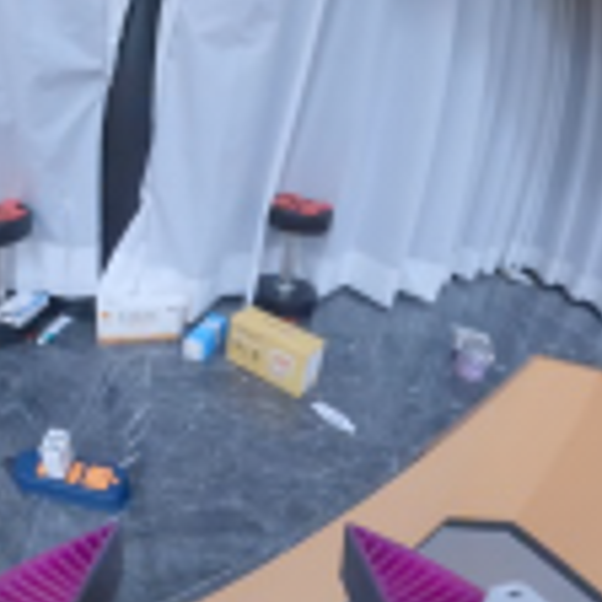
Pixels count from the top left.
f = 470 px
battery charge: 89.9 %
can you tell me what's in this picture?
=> a gripper's purple-lined fingers are in front of a tan surface and a dark grey floor, where a toy boat, a few boxes and other small items sit near white curtains.
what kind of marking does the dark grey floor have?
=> pale, marble-like streaks
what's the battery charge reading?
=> the battery charge is at 89.9 %.
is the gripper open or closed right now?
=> it's open, with a wide gap between its fingers.
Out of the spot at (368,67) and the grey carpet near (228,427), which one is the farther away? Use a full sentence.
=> Comparing the spot at (368,67) with the grey carpet near (228,427), the object at greater depth is the spot at (368,67).
